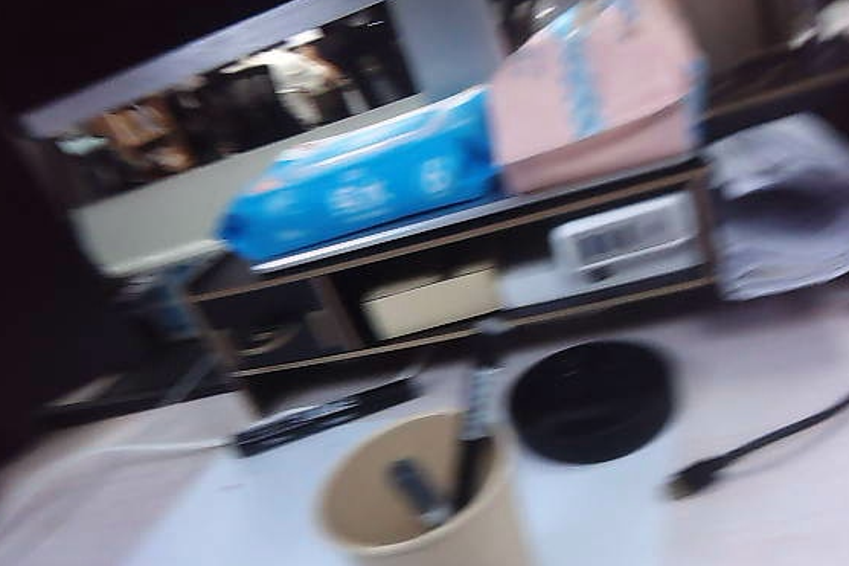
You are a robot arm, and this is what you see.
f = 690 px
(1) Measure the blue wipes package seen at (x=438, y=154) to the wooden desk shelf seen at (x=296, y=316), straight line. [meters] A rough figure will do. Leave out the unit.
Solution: 0.15
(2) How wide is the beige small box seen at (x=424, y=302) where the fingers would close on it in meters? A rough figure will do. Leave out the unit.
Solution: 0.04
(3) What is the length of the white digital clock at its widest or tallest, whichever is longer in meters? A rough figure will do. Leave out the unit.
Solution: 0.08
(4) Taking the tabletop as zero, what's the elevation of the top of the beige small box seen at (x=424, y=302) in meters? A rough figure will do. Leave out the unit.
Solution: 0.07
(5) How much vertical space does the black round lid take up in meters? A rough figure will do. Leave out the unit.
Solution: 0.02
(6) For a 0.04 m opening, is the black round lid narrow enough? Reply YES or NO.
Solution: NO.
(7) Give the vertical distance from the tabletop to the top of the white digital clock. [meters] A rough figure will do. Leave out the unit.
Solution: 0.09
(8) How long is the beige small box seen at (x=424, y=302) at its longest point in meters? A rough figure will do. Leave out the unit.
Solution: 0.09
